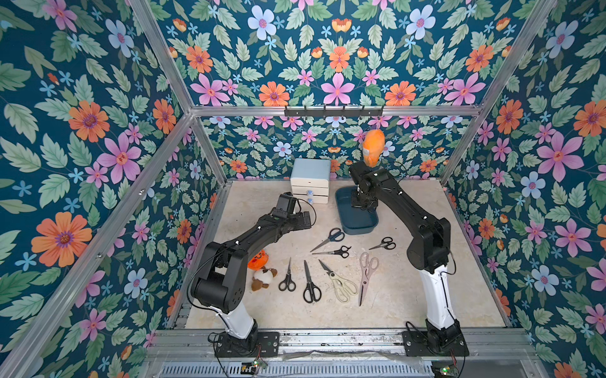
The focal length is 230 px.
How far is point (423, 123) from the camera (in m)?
1.021
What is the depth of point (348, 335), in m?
0.776
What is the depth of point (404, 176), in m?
1.260
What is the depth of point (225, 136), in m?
1.066
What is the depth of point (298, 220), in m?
0.860
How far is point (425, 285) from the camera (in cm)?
63.7
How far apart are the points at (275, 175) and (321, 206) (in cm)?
32.2
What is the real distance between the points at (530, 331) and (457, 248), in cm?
33.7
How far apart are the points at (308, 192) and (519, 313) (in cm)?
89.8
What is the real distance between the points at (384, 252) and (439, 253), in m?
0.390
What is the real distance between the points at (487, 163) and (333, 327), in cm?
88.5
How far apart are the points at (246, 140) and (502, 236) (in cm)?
114.1
